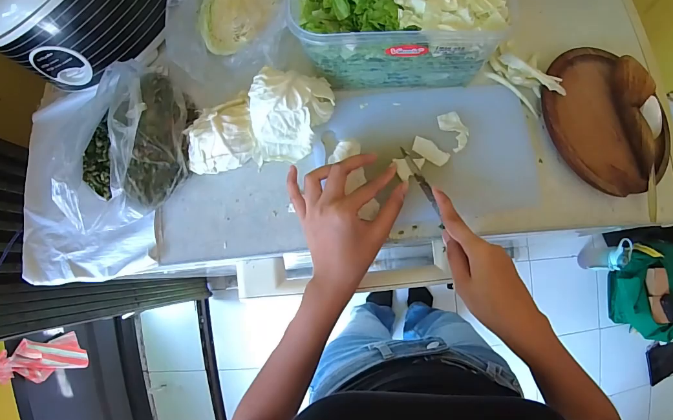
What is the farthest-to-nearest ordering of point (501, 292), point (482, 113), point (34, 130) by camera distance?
point (34, 130), point (482, 113), point (501, 292)

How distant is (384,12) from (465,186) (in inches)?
7.89

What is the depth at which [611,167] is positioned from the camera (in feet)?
1.274

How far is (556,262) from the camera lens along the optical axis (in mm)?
1298

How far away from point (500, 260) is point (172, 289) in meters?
0.963

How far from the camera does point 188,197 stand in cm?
43.7

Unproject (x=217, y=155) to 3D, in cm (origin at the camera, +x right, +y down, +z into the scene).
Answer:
(-12.5, -5.9, 40.4)

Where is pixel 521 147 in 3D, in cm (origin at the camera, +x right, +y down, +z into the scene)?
(20.4, -7.6, 40.9)

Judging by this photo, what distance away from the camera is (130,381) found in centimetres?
120.1

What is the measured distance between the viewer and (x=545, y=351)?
0.308m

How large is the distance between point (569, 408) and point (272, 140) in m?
0.405

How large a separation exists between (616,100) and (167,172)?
0.533m

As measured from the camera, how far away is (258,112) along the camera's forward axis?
0.379 metres

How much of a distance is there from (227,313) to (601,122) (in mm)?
1290

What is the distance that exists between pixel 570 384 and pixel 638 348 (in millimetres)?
1331

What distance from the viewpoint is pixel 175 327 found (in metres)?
1.337

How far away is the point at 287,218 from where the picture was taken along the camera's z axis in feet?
1.396

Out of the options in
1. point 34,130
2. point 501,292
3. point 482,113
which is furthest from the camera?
point 34,130

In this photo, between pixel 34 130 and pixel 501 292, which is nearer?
pixel 501 292

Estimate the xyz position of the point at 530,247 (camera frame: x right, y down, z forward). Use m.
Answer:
(0.682, 0.121, 1.284)

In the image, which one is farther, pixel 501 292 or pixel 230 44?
pixel 230 44

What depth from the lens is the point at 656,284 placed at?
1.001 meters
